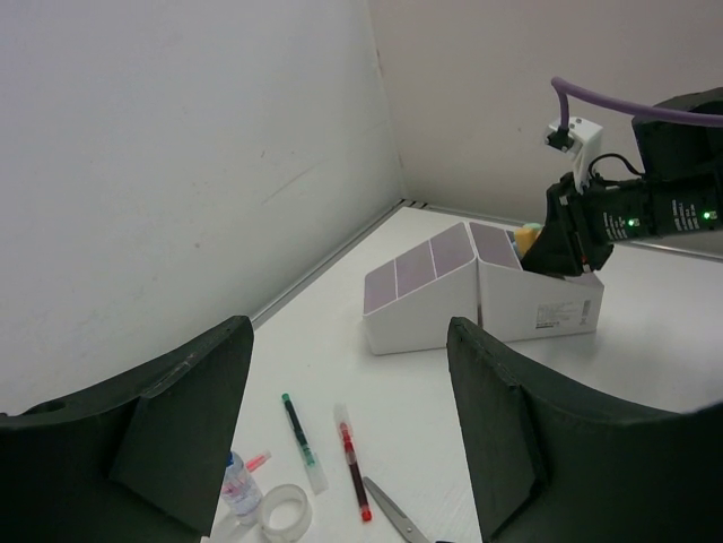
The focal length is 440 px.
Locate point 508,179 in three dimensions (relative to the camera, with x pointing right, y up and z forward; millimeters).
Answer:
(280, 190, 854)

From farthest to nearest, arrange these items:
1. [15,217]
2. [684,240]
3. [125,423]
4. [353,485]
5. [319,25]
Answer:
[319,25] > [684,240] > [15,217] > [353,485] > [125,423]

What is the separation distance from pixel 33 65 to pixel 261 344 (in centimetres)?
42.6

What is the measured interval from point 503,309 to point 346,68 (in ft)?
1.791

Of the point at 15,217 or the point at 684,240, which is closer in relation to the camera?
the point at 15,217

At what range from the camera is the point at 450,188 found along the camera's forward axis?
94.5 centimetres

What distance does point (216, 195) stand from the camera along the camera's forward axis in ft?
2.186

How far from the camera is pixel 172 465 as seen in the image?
0.091 m

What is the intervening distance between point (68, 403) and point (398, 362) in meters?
0.514

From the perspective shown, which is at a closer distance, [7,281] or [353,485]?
[353,485]

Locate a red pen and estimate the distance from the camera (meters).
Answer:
(353, 471), 0.455 meters

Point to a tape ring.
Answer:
[285, 511]

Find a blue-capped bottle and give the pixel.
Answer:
[240, 487]

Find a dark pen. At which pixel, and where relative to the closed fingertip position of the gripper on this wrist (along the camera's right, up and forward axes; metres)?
(301, 439), offset (-0.066, -0.166, 0.347)

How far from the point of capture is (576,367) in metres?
0.516

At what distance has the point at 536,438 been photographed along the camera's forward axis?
0.242 ft

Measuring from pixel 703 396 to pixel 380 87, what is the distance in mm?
743

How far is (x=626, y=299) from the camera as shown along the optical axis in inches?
23.26

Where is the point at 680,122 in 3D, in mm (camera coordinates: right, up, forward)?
(232, 113, 321)

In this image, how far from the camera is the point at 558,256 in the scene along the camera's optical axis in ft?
1.589

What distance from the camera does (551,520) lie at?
72 mm
